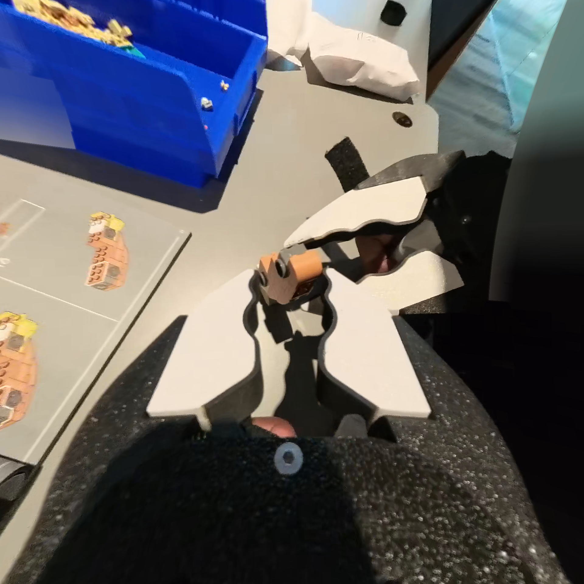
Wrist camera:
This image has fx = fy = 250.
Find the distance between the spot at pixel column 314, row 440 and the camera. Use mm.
52
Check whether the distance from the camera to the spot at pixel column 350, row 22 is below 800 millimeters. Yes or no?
Yes
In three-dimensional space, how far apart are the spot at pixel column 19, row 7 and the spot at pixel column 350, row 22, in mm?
545
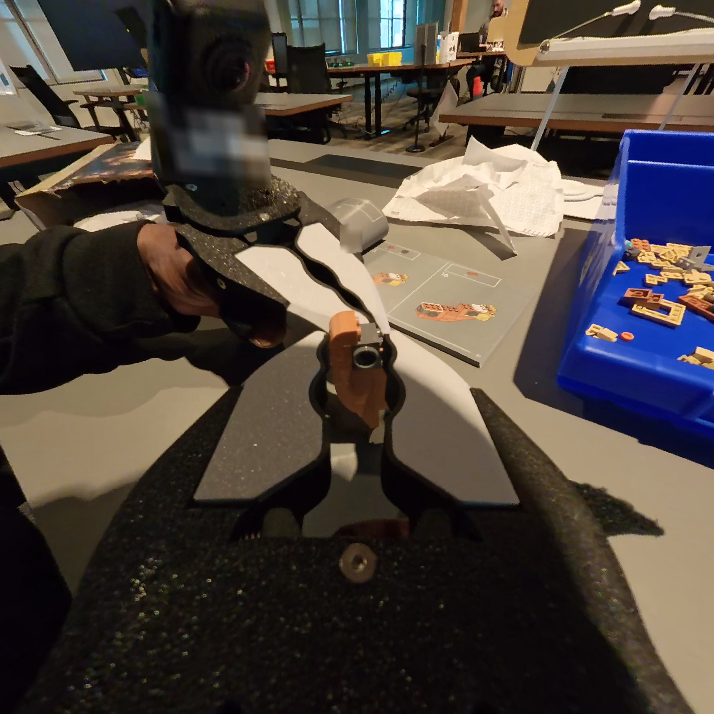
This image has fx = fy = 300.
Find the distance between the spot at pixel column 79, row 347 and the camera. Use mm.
229
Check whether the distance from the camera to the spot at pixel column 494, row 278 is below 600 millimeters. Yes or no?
Yes
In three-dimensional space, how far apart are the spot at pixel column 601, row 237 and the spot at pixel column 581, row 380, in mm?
117
